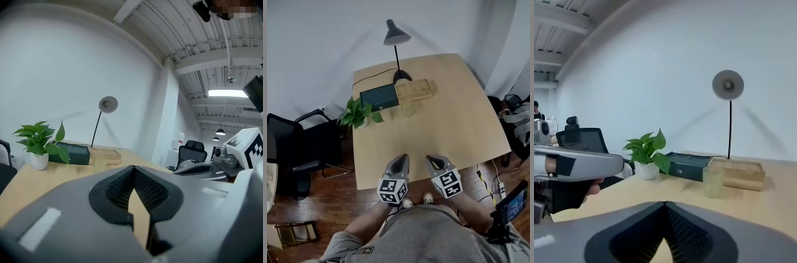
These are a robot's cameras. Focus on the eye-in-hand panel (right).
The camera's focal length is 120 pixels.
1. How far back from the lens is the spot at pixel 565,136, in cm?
93.0
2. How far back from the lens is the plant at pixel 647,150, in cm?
54.0
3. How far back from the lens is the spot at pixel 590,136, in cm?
114.9
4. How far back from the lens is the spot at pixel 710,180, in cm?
37.2
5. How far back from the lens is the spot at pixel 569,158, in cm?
9.8
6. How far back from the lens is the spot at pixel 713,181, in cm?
36.8
